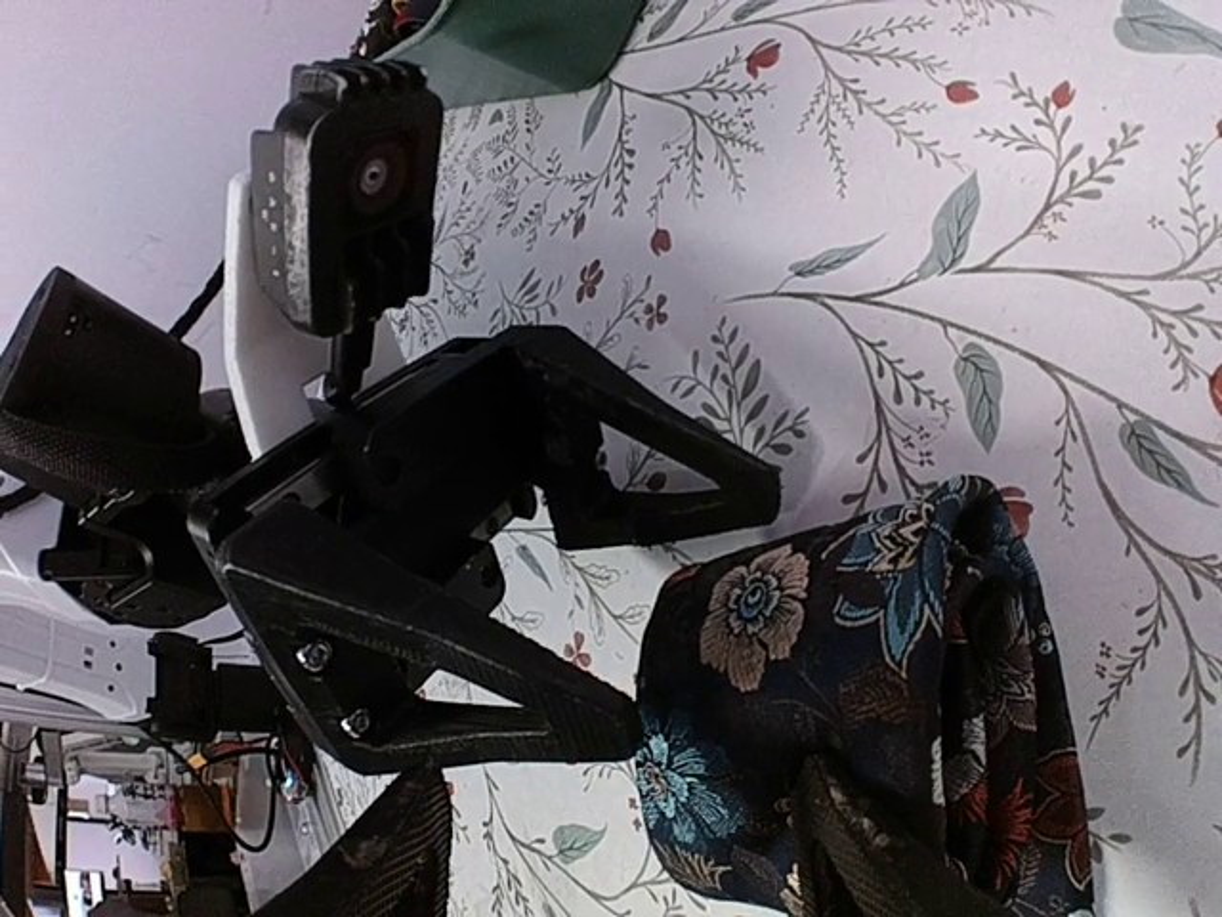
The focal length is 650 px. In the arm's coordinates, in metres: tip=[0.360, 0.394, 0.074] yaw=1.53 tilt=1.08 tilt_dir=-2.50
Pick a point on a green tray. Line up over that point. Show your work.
Green tray: at (482, 48)
Where the gripper would land: (683, 775)
Gap right in the image ≈ -0.086 m
Gap up in the image ≈ 0.259 m
Image right, in the arm's axes = (cos(yaw), sin(yaw)) = (cos(1.53), sin(1.53)) = (0.041, 0.999)
Image up, in the arm's axes = (-sin(yaw), cos(yaw)) = (-0.999, 0.041)
Move = gap right × image right + gap up × image up = -0.086 × (0.041, 0.999) + 0.259 × (-0.999, 0.041) = (-0.262, -0.075) m
Target = tip + move = (0.360, 0.394) + (-0.262, -0.075) = (0.098, 0.319) m
Distance to move = √((-0.262)² + (-0.075)²) = 0.273 m
Lined up to begin with (within 0.02 m)? 0.273 ≥ 0.02, so no
